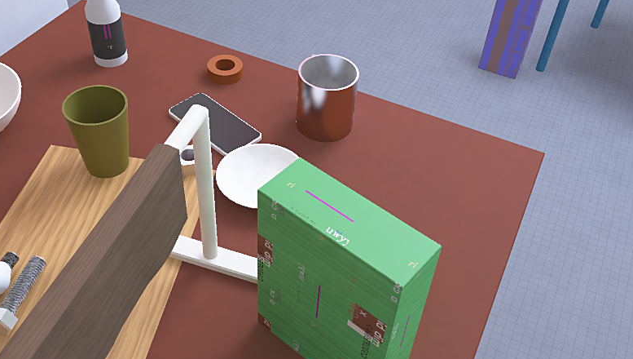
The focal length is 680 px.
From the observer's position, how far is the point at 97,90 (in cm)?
90.8

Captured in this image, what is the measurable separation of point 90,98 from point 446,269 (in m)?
0.516

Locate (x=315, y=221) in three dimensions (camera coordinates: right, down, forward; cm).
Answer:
(-0.1, 3.7, 60.9)

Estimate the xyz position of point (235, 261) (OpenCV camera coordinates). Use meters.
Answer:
(-0.099, 0.099, 0.830)

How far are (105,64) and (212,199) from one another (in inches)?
18.11

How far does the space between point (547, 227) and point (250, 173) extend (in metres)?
1.043

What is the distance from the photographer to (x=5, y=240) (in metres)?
0.848

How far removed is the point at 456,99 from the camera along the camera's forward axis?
6.826 feet

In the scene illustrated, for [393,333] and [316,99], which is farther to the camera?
[316,99]

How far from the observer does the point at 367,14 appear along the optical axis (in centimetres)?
239.4

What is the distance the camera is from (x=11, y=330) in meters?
0.760

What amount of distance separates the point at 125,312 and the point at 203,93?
0.527 meters

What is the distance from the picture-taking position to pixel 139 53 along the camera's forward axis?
1.139 meters

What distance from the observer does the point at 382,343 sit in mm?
631

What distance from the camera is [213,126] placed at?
1.009 m

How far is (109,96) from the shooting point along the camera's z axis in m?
0.913

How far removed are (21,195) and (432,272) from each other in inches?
22.53

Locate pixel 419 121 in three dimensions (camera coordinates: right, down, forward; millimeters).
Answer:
(160, -90, 1058)

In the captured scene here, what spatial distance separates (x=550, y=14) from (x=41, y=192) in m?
2.063

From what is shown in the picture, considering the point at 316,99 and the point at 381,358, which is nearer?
the point at 381,358
